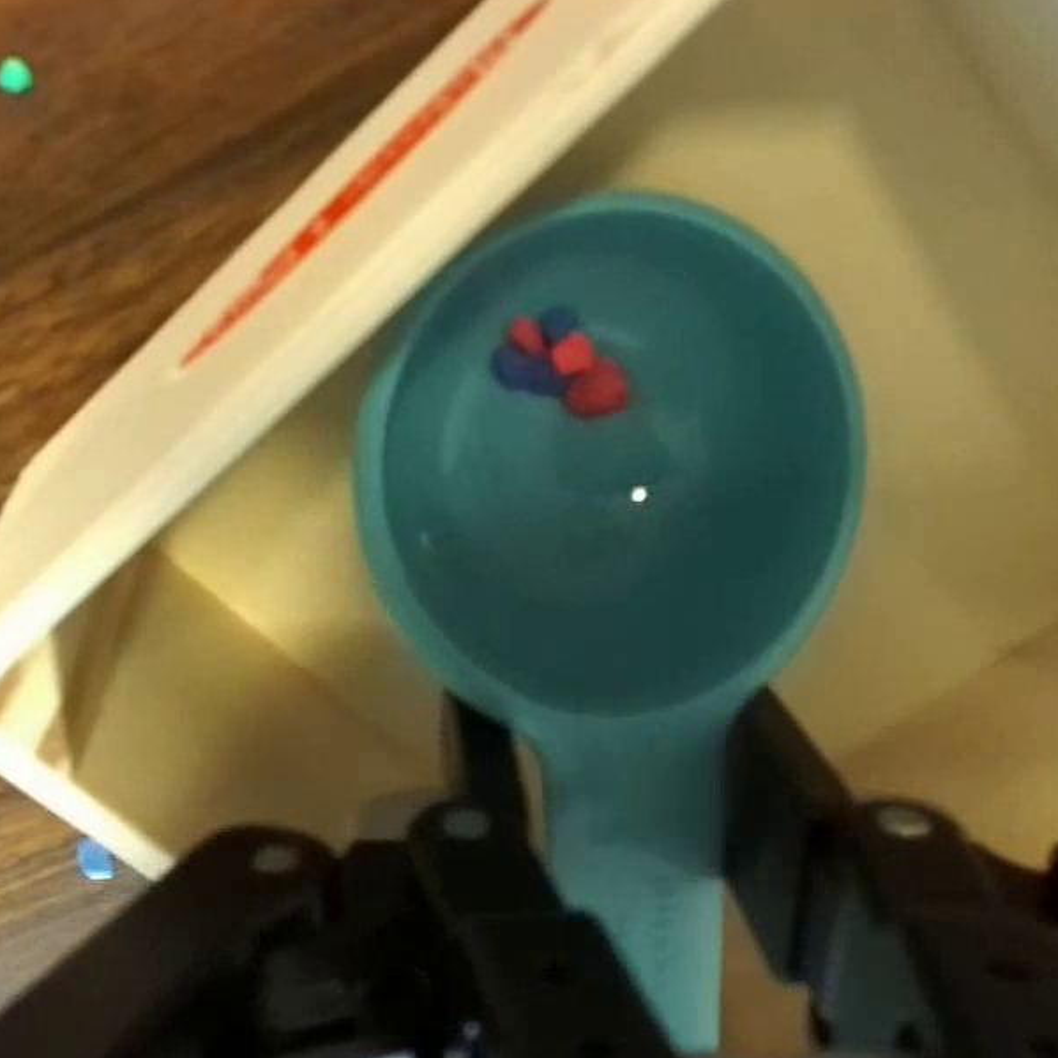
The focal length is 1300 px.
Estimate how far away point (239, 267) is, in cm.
16.2
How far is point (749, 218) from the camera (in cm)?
16.9
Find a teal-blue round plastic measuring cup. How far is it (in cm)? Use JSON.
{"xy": [606, 557], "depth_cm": 16.7}
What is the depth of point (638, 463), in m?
0.166
